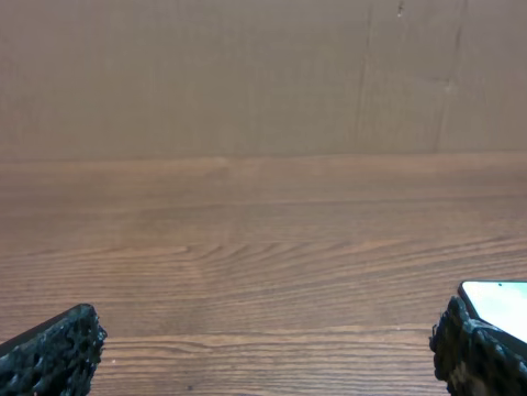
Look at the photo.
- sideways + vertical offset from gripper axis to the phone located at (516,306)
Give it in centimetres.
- It's 21.2 centimetres right and 14.8 centimetres down.
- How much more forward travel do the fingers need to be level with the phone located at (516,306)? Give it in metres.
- About 0.166 metres.
